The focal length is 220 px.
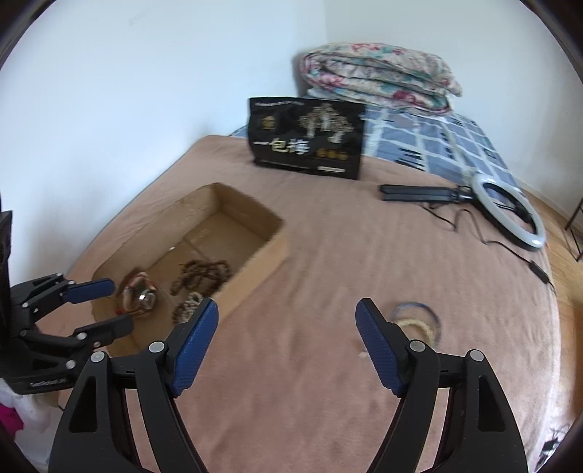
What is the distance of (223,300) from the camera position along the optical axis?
22.2 centimetres

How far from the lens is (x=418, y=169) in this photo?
454 millimetres

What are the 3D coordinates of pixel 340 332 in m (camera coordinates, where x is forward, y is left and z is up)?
(0.229, -0.059, -0.100)

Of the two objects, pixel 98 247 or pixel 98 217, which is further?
pixel 98 217

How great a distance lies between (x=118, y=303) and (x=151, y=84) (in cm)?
48.6

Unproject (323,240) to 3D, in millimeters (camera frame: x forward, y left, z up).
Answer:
(318, -52, 2)

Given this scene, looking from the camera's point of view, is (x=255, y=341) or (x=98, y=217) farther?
(x=98, y=217)

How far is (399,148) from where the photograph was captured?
53.1cm

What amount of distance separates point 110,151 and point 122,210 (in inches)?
5.63

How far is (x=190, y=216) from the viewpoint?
1.096 feet

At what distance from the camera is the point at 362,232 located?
0.32 metres

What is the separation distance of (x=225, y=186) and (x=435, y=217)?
1.165 feet

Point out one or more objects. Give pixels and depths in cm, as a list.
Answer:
- box (270,251): 24.9 cm

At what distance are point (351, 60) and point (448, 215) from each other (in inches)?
32.52

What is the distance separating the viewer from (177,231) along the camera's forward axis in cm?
32.4

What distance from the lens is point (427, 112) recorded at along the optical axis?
73.3 cm

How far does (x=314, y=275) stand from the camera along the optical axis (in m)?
0.28

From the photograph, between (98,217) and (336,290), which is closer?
(336,290)
